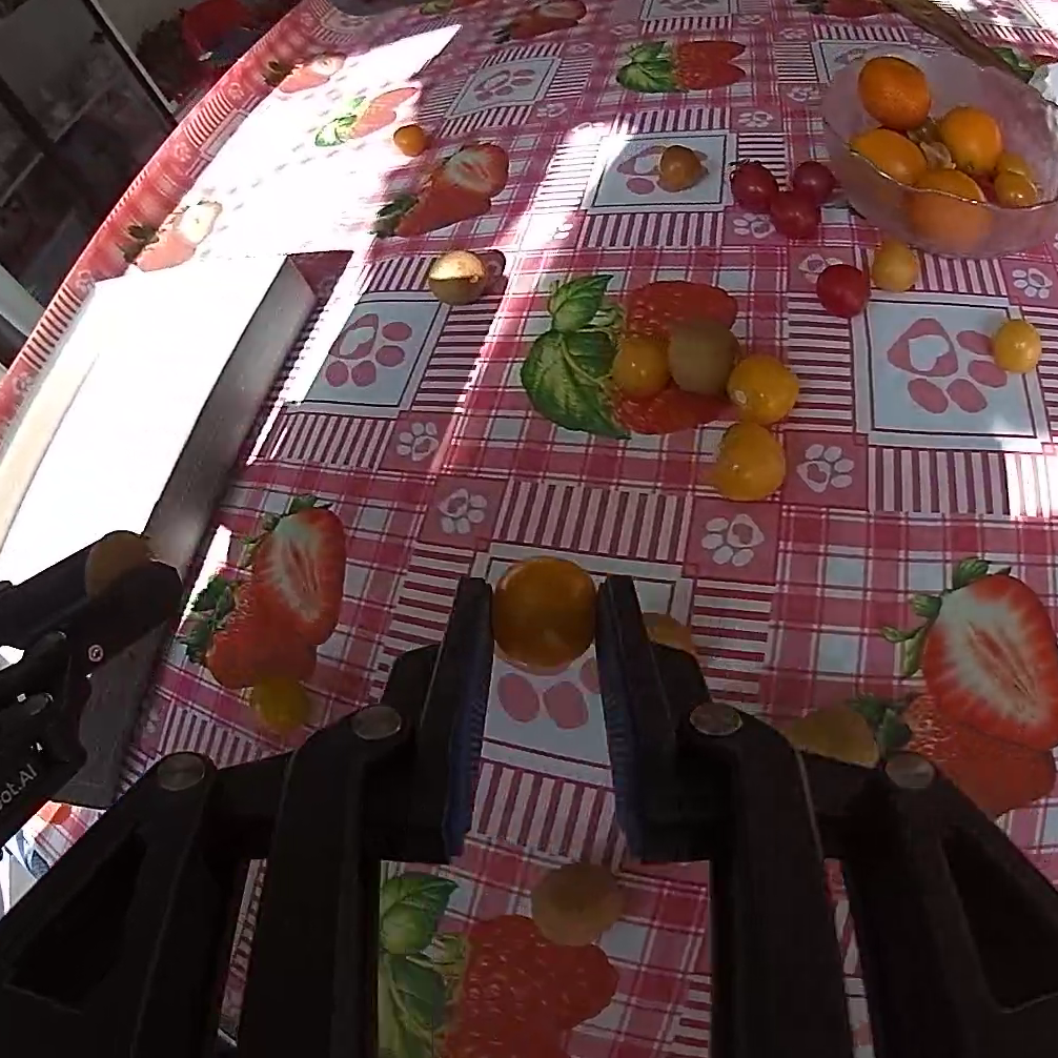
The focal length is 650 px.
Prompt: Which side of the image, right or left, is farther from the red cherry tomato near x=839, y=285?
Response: Left.

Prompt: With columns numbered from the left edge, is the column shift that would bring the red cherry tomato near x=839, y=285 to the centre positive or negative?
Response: Negative.

